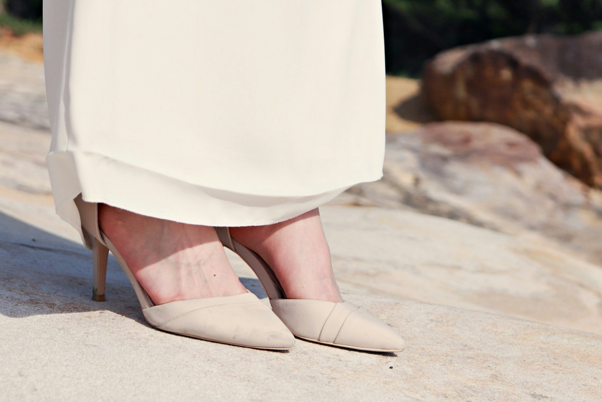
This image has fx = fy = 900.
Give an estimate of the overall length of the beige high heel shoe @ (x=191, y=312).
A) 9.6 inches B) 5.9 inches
A
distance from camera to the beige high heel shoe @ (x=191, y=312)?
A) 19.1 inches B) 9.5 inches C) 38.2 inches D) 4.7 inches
C
